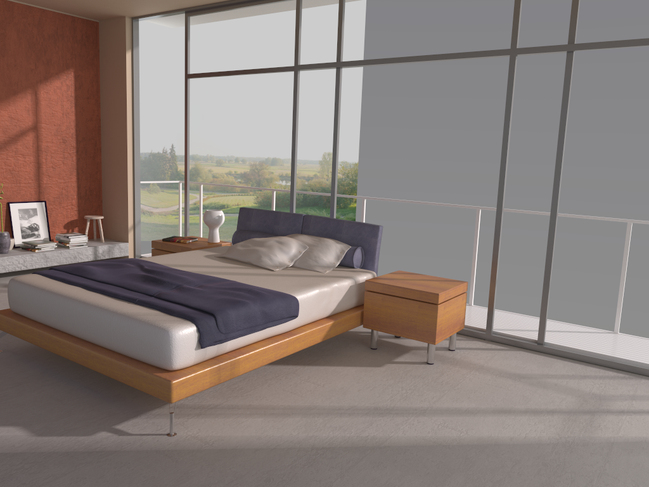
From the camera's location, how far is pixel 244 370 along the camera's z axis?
3431 mm

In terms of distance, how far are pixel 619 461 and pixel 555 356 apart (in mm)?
1640

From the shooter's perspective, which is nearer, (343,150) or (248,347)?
(248,347)

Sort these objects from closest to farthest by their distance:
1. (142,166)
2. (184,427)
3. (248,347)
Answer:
(184,427)
(248,347)
(142,166)

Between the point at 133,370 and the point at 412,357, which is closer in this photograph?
the point at 133,370

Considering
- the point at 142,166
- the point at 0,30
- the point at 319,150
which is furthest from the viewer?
the point at 319,150

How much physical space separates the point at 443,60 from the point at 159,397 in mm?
3585

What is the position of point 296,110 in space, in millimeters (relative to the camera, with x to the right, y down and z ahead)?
(-291, -1368, 5791)

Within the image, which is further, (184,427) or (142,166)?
(142,166)

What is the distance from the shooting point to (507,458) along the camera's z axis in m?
2.92

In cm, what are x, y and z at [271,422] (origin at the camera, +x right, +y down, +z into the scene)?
(-30, 102, 321)

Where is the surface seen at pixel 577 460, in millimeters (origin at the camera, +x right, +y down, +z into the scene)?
(1320, 1131, 2929)

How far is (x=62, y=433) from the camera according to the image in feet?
9.82

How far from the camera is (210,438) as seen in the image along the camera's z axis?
9.85 feet

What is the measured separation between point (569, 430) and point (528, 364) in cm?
106

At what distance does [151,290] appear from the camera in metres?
3.66

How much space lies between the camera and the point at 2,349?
164 inches

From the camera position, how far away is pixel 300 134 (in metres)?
24.9

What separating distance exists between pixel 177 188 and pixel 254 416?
2171 centimetres

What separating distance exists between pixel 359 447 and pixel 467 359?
1.69 m

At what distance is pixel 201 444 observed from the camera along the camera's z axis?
293 cm

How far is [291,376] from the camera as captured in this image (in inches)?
153

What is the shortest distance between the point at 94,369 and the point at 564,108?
12.5ft
